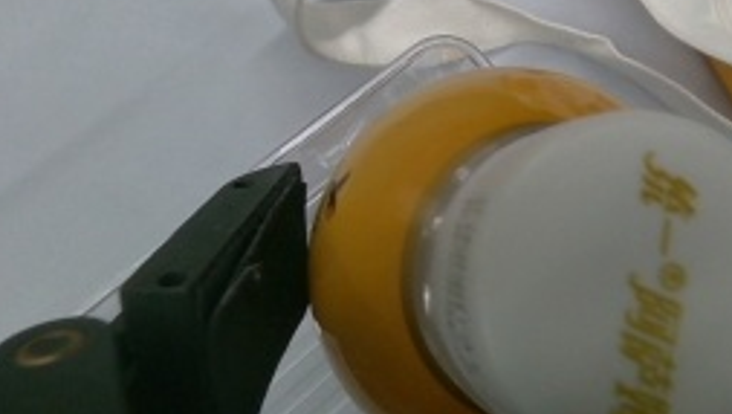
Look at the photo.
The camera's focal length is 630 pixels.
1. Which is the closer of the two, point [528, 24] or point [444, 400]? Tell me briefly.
Point [444, 400] sits closer.
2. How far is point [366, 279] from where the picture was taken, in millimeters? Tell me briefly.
Around 79 mm.
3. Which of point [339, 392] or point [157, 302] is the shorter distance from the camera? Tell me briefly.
Going with point [157, 302].
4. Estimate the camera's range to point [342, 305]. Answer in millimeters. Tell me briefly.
The camera is 83 mm from point [342, 305].
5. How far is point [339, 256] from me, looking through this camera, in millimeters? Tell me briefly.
Somewhere near 82 mm.
